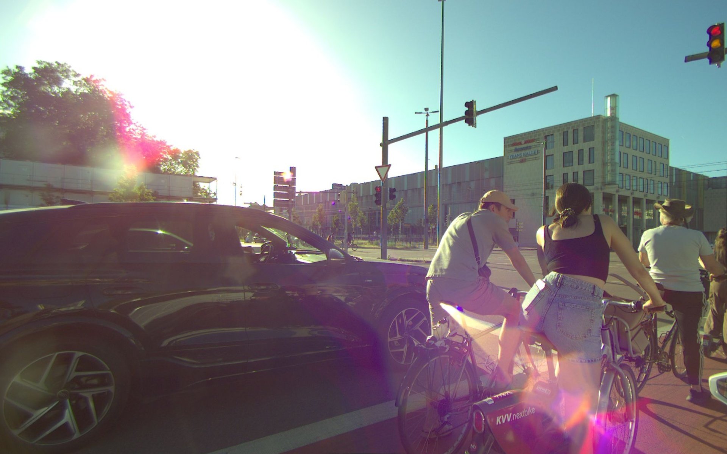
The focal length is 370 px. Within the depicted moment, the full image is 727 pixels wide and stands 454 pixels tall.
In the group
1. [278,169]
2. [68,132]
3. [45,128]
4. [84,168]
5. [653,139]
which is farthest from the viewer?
[653,139]

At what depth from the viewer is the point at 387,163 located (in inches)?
636

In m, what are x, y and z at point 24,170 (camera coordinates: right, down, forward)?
(-34.45, -5.73, 37.56)

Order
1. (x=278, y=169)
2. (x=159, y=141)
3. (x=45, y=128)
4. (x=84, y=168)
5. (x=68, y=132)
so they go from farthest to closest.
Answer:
(x=159, y=141) → (x=68, y=132) → (x=45, y=128) → (x=84, y=168) → (x=278, y=169)

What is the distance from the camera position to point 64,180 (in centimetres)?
3930

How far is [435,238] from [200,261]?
1826 mm

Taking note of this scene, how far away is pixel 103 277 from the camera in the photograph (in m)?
2.57

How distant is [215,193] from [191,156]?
21228mm

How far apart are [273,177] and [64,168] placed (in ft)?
81.1

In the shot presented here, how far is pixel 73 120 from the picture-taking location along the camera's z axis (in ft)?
145

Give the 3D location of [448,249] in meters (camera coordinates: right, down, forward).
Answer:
(0.55, 0.13, 2.53)

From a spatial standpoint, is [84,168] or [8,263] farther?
[84,168]

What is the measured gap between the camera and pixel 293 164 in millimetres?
33364

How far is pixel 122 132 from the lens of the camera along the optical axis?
155 ft

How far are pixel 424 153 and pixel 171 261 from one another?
39.7 metres

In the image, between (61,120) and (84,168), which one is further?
(61,120)

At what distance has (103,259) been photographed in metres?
2.61

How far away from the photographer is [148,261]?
108 inches

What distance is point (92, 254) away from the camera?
9.01 feet

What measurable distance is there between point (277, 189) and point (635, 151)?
6734 centimetres

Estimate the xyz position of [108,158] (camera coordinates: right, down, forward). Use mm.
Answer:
(-34306, -9110, 49561)

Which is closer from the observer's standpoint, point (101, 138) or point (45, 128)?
point (45, 128)

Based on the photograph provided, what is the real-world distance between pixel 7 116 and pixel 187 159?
73.1 ft
